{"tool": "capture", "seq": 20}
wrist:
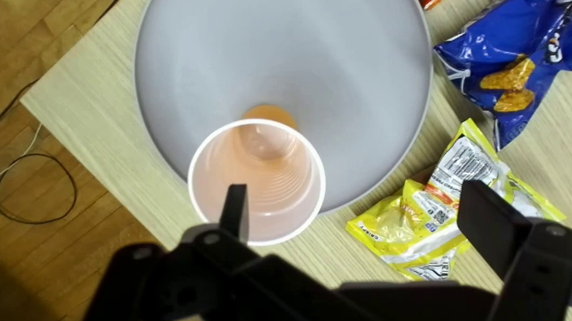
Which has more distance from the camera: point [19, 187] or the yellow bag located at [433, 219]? Point [19, 187] is further.
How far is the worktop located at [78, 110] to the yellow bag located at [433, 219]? Close to 0.341 metres.
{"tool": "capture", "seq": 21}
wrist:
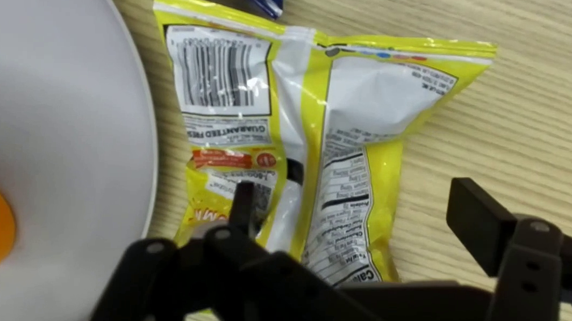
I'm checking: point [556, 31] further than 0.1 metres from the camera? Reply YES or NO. YES
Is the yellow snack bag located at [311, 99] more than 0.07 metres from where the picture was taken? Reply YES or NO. YES
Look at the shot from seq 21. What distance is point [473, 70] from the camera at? Roughly 0.144 metres.
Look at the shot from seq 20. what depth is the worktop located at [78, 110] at That's 0.365 metres.
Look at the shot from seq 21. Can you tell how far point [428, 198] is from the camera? Depth: 0.203 metres.
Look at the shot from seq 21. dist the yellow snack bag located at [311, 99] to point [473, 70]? About 0.059 metres apart.
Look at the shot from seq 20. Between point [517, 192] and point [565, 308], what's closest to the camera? It's point [565, 308].
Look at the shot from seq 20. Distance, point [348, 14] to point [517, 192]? Somewhere around 0.212 metres.
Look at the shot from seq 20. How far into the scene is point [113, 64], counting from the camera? Somewhere near 0.354 metres.
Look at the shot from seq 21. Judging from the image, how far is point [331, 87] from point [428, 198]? I get 0.092 metres.
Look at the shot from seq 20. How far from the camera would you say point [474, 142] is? 0.333 metres or so.
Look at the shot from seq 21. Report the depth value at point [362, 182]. 0.176 metres or so.
